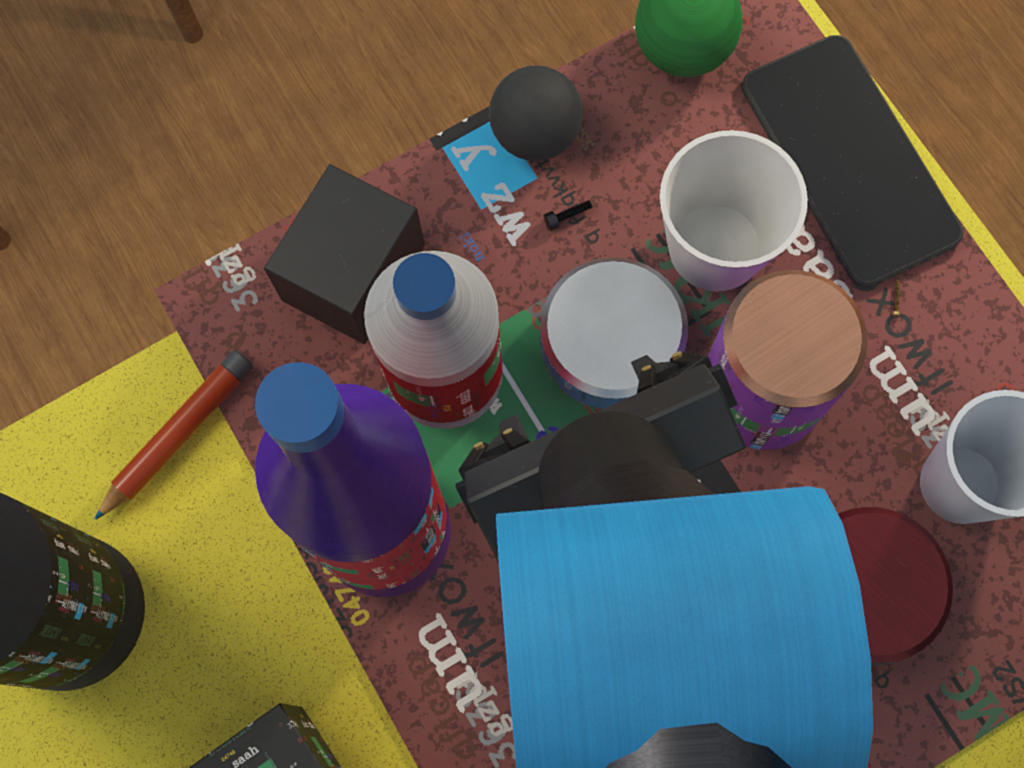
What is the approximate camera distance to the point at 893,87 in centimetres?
180.4

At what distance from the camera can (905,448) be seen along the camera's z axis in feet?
2.582

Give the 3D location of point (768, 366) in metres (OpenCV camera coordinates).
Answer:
(0.131, -0.009, 0.687)

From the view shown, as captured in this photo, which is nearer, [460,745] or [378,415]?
[378,415]

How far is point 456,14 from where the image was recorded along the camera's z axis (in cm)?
184.2

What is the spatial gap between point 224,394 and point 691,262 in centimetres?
28.1

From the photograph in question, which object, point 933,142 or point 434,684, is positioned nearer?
point 434,684

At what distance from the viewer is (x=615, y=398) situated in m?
0.766

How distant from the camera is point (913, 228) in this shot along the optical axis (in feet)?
2.669

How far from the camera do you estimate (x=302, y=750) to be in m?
0.681

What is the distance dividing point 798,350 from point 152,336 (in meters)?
1.205

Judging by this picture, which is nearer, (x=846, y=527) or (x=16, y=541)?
(x=16, y=541)

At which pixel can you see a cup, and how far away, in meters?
(730, 207), 0.823 meters

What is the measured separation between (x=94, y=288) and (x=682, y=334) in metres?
1.170

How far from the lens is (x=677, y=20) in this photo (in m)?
0.794

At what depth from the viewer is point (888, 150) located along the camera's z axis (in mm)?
827

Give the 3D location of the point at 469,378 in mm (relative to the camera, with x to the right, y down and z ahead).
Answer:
(-22, -3, 708)

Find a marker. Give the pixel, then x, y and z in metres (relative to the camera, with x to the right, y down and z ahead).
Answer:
(176, 431), at (-0.194, 0.027, 0.780)

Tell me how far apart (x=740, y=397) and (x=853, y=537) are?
0.106m
